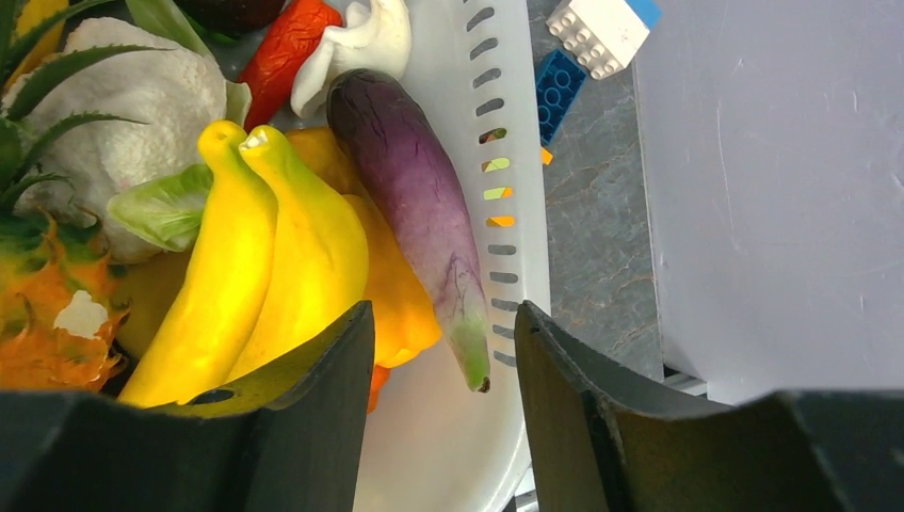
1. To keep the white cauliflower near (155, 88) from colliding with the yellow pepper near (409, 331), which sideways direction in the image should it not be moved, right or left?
right
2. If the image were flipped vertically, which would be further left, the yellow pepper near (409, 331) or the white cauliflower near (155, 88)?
the white cauliflower
